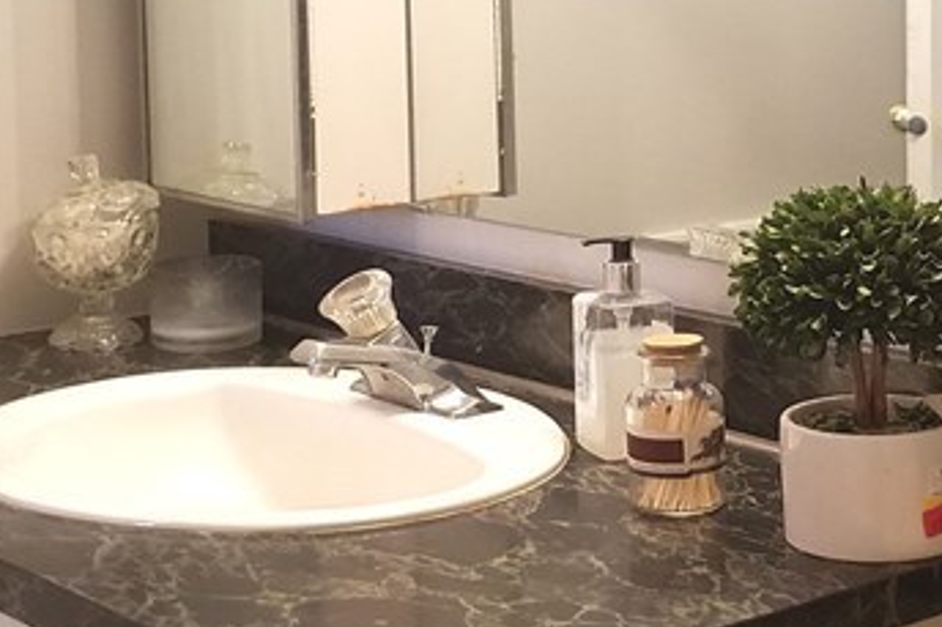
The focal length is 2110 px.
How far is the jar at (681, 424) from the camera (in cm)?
160.7
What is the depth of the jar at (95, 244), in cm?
224.3
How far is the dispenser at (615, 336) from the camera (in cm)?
178.2
